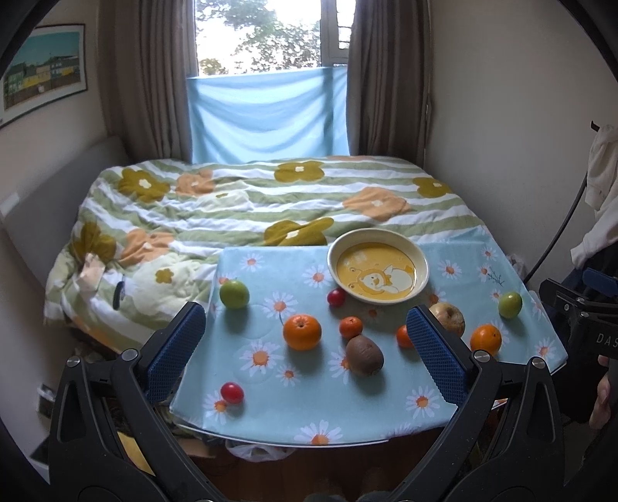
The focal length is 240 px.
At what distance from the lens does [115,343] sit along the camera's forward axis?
549mm

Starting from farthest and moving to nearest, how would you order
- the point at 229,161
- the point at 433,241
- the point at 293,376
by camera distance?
the point at 229,161 → the point at 433,241 → the point at 293,376

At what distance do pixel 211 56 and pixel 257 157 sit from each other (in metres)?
0.850

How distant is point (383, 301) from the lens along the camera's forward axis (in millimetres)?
360

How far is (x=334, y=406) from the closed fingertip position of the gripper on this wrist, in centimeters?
24.1

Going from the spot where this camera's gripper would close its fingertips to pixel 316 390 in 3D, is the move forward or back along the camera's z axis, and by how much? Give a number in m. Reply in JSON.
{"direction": "forward", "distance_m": 0.154}

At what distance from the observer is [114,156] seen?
1.104 metres

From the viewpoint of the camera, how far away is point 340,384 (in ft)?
0.951

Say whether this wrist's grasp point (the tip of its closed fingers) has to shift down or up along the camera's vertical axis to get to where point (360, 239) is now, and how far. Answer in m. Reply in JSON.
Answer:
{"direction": "up", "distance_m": 0.028}

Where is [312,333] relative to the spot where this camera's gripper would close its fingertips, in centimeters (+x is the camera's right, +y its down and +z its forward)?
(0.8, 10.5, 19.1)

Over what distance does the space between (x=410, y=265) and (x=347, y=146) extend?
1.381 meters

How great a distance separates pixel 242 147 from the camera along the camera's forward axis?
157.5 cm

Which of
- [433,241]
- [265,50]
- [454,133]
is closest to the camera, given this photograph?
[433,241]

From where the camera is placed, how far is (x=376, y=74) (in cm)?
121.4

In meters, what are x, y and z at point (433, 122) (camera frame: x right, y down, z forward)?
(0.841, -0.753, 1.288)

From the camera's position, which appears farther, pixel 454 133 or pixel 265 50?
pixel 265 50

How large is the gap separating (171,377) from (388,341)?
1.136 feet

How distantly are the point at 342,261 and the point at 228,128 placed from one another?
1.435 m

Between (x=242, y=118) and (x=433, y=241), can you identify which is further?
(x=242, y=118)

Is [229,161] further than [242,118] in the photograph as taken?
Yes

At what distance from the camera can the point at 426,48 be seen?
102.3 centimetres

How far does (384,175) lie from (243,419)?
123.8 centimetres

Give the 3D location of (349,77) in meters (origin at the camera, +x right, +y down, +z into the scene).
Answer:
(0.265, -0.999, 1.239)

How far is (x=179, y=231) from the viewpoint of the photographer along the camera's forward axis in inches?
35.88

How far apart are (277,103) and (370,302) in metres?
1.499

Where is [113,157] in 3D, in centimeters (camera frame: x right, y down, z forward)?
(-124.8, -50.4, 109.0)

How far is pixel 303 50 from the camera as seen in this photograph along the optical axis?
1.262 m
